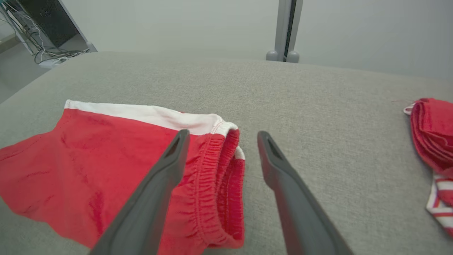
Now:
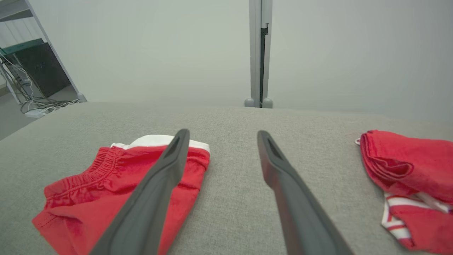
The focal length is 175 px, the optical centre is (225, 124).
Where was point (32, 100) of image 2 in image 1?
[43, 49]
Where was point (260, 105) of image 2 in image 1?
[284, 59]
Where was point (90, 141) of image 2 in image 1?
[102, 95]
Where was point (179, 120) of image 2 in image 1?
[195, 75]
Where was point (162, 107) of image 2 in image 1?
[176, 59]
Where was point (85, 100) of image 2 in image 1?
[95, 50]
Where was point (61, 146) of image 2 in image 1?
[73, 100]
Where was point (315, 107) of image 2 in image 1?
[348, 65]
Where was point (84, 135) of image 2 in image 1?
[95, 89]
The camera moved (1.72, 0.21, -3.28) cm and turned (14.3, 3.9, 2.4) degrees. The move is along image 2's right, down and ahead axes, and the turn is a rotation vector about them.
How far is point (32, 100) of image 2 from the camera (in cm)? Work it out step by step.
Same point in image 1: (43, 49)
Lens distortion: too large to triangulate
Depth ≈ 132.7 cm
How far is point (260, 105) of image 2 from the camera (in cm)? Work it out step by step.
Same point in image 1: (284, 59)
Lens distortion: small
Without the rotation = (284, 59) rotated by (-14.3, -3.9, -2.4) degrees = (266, 104)
Shift in x = 266 − 260 = 6 px, too small to triangulate
Depth ≈ 71.2 cm
